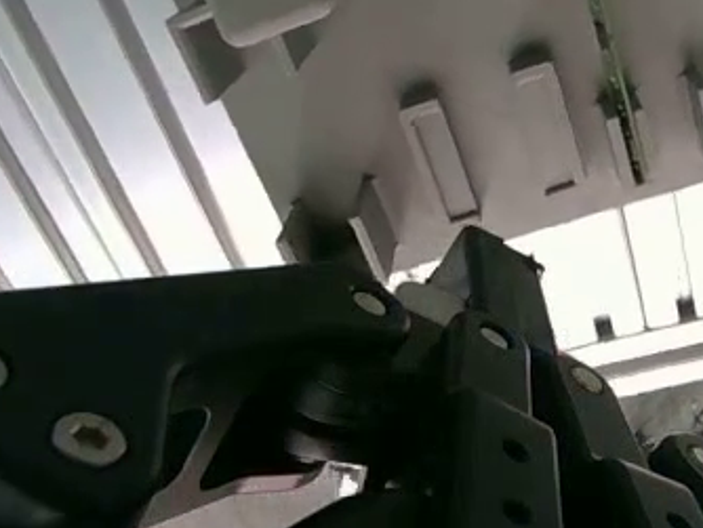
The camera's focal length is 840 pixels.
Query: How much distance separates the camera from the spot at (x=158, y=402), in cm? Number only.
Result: 8.4
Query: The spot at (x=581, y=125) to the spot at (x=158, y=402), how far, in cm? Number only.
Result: 29.0
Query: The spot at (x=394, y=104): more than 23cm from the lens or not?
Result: Yes
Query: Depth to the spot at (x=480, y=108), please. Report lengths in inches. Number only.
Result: 13.6
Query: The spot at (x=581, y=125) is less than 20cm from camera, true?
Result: No
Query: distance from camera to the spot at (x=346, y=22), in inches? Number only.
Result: 13.3
